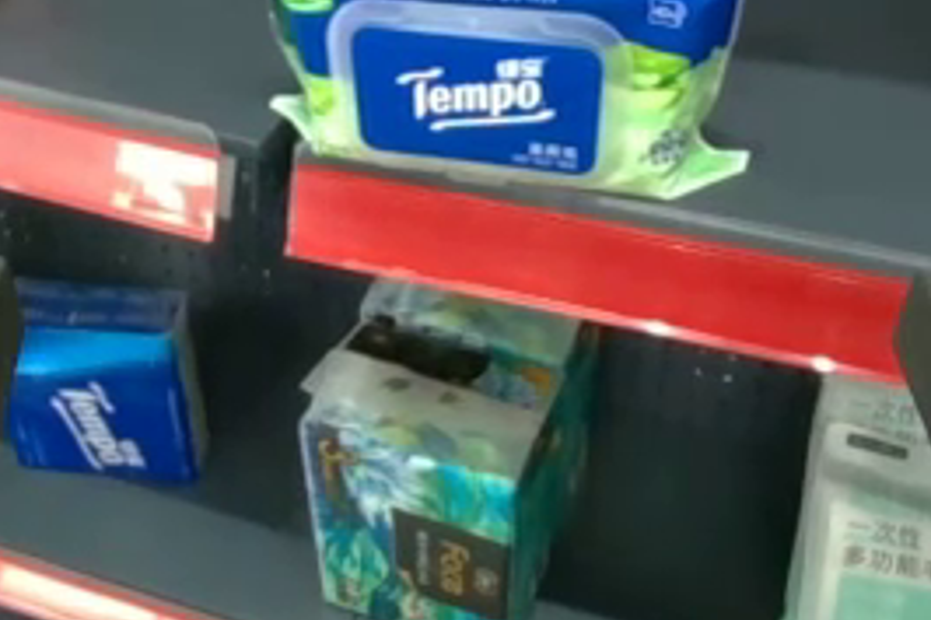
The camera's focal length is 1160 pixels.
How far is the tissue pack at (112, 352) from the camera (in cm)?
83.5
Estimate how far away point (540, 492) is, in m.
0.69
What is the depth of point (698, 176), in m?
0.46
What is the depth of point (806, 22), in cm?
55.9
